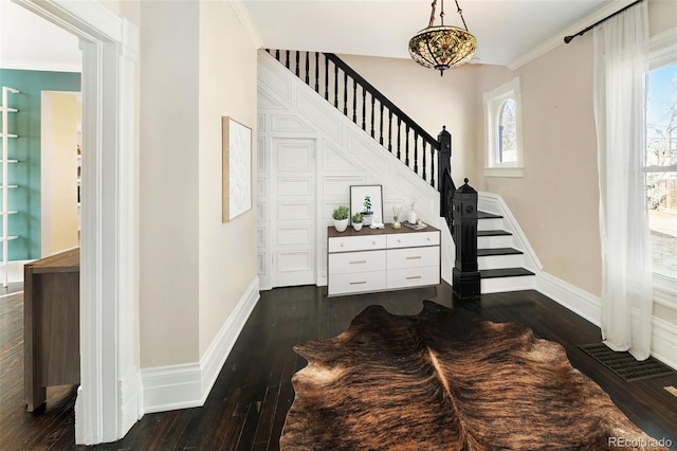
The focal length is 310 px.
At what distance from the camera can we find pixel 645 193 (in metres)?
2.49

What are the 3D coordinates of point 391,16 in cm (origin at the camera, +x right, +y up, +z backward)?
(52, 202, -296)

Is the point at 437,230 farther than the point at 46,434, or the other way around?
the point at 437,230

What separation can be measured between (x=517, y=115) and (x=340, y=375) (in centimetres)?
410

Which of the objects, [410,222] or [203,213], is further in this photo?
[410,222]

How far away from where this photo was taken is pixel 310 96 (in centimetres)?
398

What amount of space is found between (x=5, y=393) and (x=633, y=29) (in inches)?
213

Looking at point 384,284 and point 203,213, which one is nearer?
point 203,213

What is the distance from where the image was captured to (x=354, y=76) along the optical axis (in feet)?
13.9

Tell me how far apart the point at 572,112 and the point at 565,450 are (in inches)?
128

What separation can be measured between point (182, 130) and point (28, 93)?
381 cm

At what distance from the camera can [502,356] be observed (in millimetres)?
2410

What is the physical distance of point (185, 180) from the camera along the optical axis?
6.35ft

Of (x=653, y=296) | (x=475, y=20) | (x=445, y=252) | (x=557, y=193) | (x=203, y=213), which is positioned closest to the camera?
(x=203, y=213)

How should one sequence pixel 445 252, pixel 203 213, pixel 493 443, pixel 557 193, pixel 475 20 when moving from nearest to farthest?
pixel 493 443 → pixel 203 213 → pixel 475 20 → pixel 557 193 → pixel 445 252

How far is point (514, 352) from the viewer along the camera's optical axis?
8.12 feet

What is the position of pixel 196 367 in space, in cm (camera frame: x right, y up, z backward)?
(-93, -93, -199)

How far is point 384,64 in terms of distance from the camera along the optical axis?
17.0ft

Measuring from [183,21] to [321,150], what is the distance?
2.29m

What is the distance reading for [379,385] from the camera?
2037 mm

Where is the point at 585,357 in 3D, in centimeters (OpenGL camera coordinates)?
(199, -106, -247)

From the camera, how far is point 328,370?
7.41 ft

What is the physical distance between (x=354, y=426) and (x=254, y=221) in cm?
247
